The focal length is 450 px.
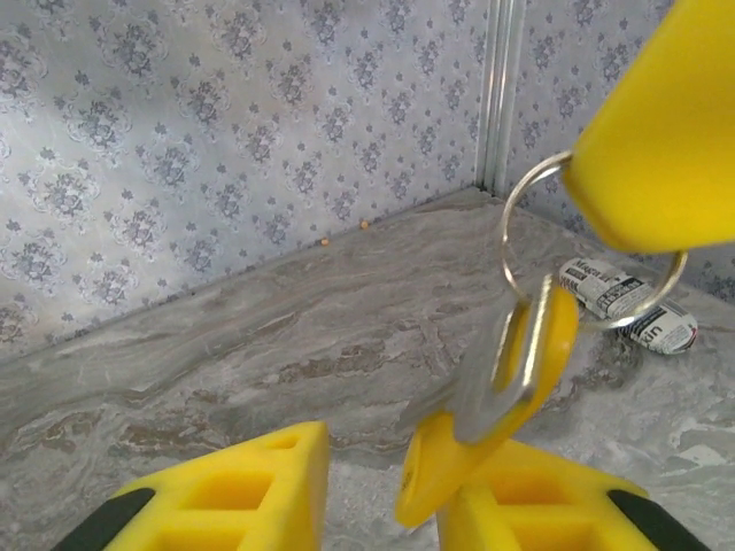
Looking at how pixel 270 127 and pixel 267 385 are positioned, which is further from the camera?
pixel 270 127

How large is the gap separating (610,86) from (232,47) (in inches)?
20.25

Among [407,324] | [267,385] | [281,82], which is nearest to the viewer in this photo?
[267,385]

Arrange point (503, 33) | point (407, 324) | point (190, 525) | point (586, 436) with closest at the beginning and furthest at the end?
point (190, 525) → point (586, 436) → point (407, 324) → point (503, 33)

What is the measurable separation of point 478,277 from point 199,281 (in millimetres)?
388

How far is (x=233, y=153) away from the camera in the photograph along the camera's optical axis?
1.914ft

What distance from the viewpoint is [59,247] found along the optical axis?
0.515 metres

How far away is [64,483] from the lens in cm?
38.9

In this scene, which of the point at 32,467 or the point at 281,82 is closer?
the point at 32,467

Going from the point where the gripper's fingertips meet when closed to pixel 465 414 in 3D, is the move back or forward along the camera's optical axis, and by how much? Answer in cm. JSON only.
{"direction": "back", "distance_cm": 3.0}

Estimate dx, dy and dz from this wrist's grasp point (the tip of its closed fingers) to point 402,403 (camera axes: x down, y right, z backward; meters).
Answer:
(0.090, 0.028, -0.350)

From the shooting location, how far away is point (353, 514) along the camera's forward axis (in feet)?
1.169

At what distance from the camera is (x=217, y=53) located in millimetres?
520

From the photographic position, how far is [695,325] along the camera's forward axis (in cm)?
46.2

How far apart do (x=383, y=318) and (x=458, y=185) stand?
1.350 feet

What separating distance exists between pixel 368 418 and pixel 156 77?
17.01 inches

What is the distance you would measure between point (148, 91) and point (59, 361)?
324 mm

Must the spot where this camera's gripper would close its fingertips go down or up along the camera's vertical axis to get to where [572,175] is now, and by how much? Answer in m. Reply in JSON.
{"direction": "up", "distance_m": 0.048}

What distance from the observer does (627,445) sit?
1.287 ft

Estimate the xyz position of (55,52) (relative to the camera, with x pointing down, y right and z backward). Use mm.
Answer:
(-220, -312, -438)

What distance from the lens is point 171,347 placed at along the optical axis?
1.723 feet

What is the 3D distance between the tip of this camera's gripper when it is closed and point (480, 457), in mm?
36

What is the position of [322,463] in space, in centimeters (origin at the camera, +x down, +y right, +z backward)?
(3.6, -1.0, -8.7)

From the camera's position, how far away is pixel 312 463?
77 millimetres

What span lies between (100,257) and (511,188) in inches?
27.01

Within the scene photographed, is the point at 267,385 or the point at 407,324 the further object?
the point at 407,324

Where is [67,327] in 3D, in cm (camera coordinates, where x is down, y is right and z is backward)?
(6.4, -38.3, -55.9)
